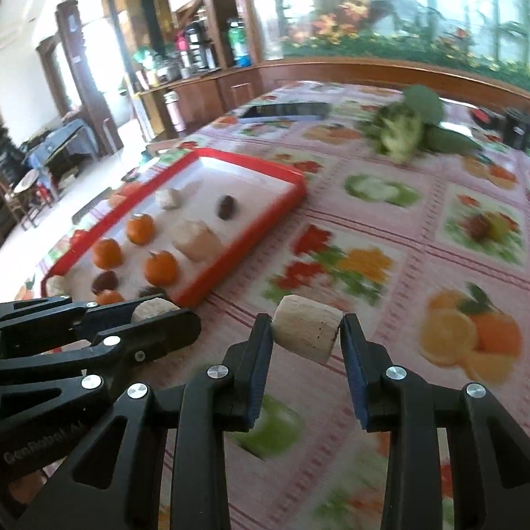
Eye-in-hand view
(1) Which of the pale cylindrical chunk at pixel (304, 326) or the phone would a ball rolled straight from the camera at constant speed take longer to hit, if aimed at each in turn?
Solution: the phone
(2) Suppose scene points in front of the lens get negative z values. Which object's z is the maximum of the two, the pale cylindrical chunk or the phone?
Solution: the pale cylindrical chunk
